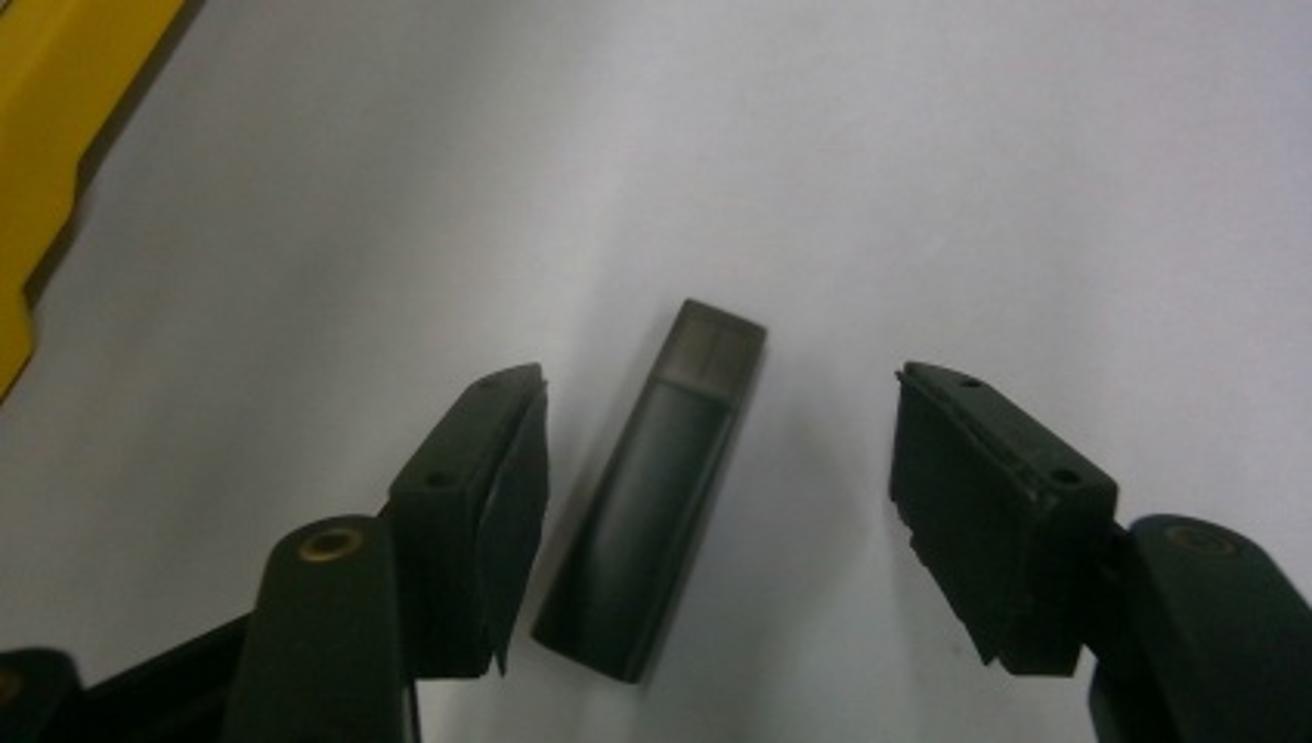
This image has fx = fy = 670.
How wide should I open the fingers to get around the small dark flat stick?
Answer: 1.8 centimeters
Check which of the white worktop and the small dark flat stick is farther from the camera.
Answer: the white worktop
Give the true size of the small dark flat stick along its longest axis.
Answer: 6.2 centimeters
